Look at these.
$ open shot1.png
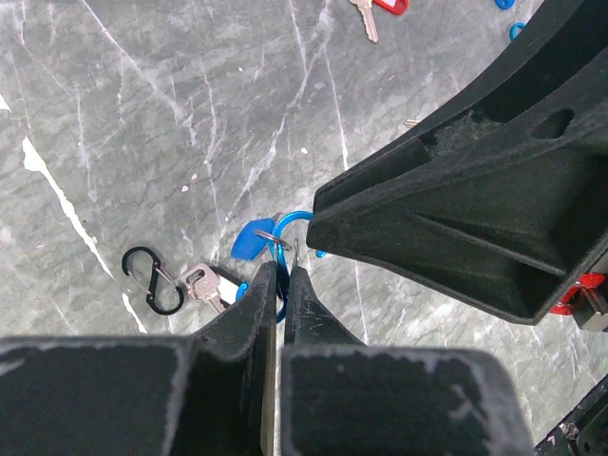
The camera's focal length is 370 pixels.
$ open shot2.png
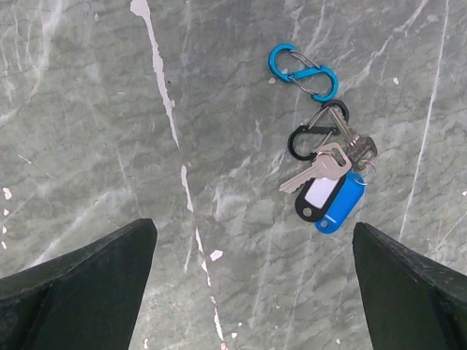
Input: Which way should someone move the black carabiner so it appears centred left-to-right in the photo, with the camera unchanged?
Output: left
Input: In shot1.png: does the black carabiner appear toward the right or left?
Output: left
